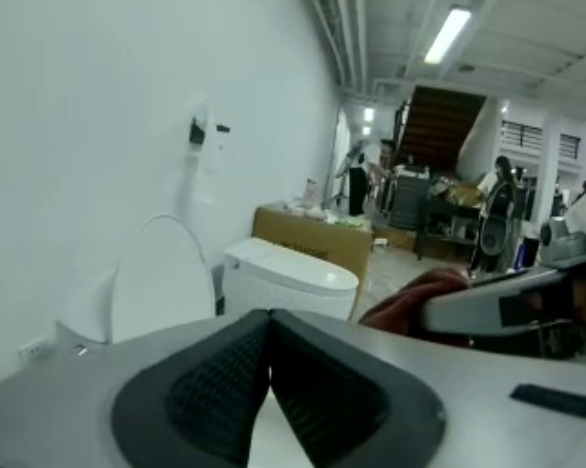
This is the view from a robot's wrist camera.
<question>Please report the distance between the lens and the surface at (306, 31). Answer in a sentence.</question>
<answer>From the lens, the surface at (306, 31) is about 6.7 feet away.</answer>
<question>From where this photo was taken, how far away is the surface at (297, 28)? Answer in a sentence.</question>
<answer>Relative to the camera, the surface at (297, 28) sits at a depth of 6.0 feet.</answer>
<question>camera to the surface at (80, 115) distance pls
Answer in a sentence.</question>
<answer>The surface at (80, 115) appears at a camera distance of 1.8 feet.</answer>
